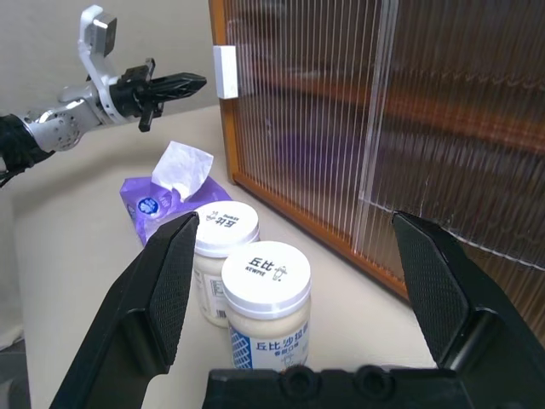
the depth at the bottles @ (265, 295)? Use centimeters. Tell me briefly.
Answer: The bottles @ (265, 295) appear at a camera distance of 19.2 cm.
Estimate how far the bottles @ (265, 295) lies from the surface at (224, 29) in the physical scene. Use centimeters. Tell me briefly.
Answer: Straight-line distance, the surface at (224, 29) to the bottles @ (265, 295): 31.1 cm.
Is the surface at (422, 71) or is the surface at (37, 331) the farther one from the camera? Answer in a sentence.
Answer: When the surface at (422, 71) and the surface at (37, 331) are compared by camera distance, the farther is the surface at (37, 331).
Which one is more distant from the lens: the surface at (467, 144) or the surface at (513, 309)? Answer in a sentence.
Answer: Between the surface at (467, 144) and the surface at (513, 309), the more distant from the lens is the surface at (467, 144).
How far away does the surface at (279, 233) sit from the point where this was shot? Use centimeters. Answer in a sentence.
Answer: Relative to the camera, the surface at (279, 233) sits at a depth of 38.0 cm.
